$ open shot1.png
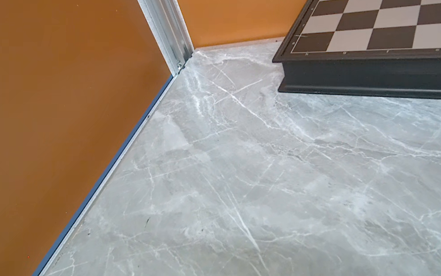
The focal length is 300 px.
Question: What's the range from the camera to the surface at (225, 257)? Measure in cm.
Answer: From the lens, the surface at (225, 257) is about 22.5 cm away.

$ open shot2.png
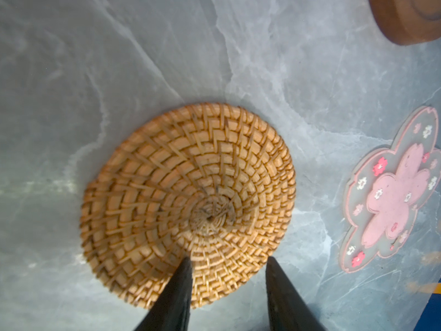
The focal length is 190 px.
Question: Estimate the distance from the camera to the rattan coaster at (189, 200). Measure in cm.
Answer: The distance from the camera to the rattan coaster at (189, 200) is 8.9 cm.

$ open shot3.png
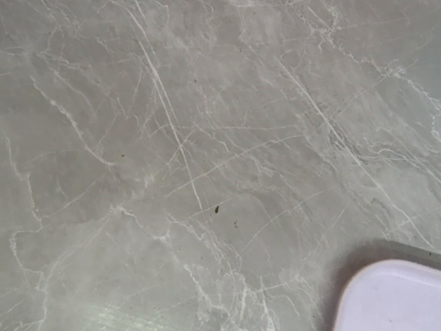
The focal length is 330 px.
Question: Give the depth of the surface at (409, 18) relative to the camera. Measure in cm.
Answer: From where the picture was taken, the surface at (409, 18) is about 24.2 cm away.

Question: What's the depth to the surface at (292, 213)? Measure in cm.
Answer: The distance from the camera to the surface at (292, 213) is 21.6 cm.

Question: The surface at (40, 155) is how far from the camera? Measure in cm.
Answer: In camera coordinates, the surface at (40, 155) has a depth of 23.2 cm.

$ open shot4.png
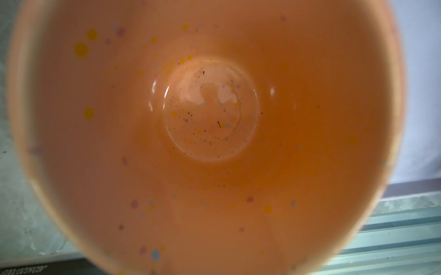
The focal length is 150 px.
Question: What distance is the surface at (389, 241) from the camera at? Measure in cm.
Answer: The camera's distance to the surface at (389, 241) comes out to 17.6 cm.

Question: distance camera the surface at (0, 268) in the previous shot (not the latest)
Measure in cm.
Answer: The depth at the surface at (0, 268) in the previous shot (not the latest) is 21.7 cm.

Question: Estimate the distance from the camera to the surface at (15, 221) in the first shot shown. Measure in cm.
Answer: The picture puts the surface at (15, 221) in the first shot shown at a depth of 31.1 cm.

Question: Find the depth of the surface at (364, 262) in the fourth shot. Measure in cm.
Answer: Relative to the camera, the surface at (364, 262) in the fourth shot sits at a depth of 18.2 cm.

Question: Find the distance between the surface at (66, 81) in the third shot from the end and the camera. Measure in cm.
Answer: By my estimate, the surface at (66, 81) in the third shot from the end is 6.5 cm from the camera.

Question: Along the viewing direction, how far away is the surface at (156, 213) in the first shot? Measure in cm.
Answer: The depth at the surface at (156, 213) in the first shot is 27.6 cm.

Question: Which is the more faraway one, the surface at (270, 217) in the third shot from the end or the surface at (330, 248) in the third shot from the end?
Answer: Out of the surface at (270, 217) in the third shot from the end and the surface at (330, 248) in the third shot from the end, the one further from the camera is the surface at (330, 248) in the third shot from the end.

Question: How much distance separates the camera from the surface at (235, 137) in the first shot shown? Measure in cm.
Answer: The surface at (235, 137) in the first shot shown has a depth from the camera of 31.5 cm.

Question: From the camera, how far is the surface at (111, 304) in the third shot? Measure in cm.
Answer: Seen from the camera, the surface at (111, 304) in the third shot lies at a depth of 20.9 cm.

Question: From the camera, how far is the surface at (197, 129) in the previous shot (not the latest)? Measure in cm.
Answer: The surface at (197, 129) in the previous shot (not the latest) appears at a camera distance of 23.1 cm.

